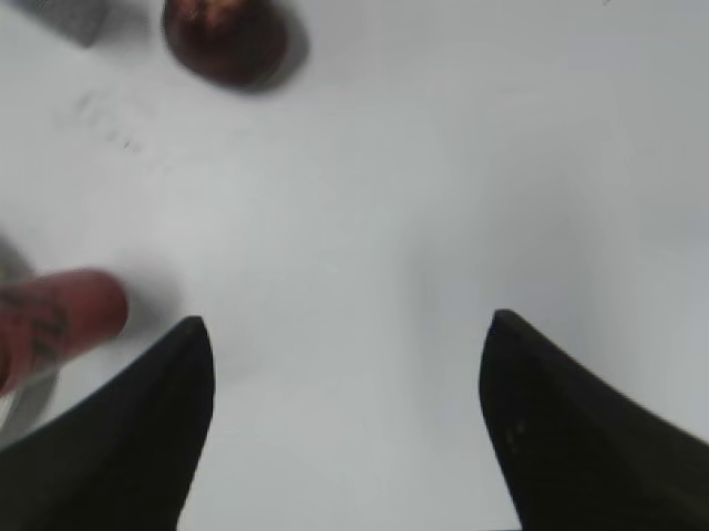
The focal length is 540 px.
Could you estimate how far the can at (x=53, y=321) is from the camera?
28.8 centimeters.

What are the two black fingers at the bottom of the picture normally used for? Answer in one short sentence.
They are used for grasping and holding objects.

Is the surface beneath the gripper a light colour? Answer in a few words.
Yes, it's light.

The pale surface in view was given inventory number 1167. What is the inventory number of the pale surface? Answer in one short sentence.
The pale surface's inventory number is 1167.

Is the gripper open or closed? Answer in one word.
Open

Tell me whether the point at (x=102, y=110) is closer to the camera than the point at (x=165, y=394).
No.

